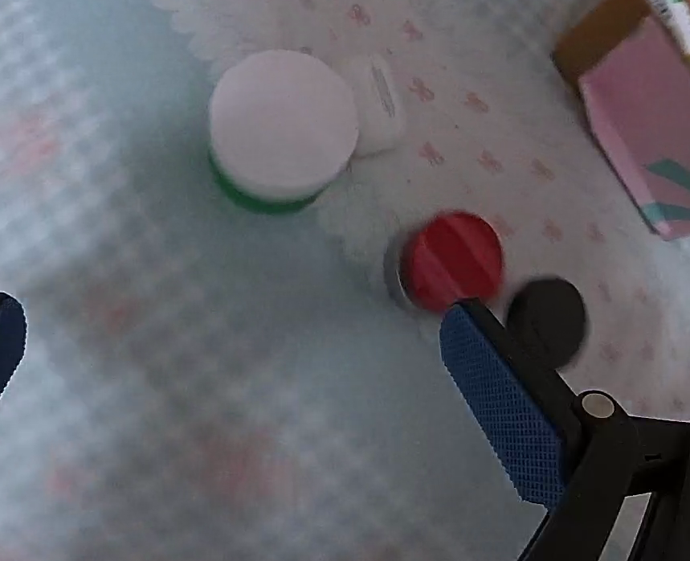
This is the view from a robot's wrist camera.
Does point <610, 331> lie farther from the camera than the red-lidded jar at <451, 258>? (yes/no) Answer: yes
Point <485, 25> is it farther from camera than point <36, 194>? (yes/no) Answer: yes
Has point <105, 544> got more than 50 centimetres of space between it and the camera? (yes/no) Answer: no
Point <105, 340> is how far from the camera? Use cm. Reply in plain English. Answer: Measured from the camera, point <105, 340> is 22.6 centimetres away.
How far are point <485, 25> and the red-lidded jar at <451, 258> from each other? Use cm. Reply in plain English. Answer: Point <485, 25> and the red-lidded jar at <451, 258> are 17.3 centimetres apart.
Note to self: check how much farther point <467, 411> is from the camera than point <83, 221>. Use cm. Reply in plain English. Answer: Along the optical axis, point <467, 411> is offset behind point <83, 221> by 4.3 centimetres.
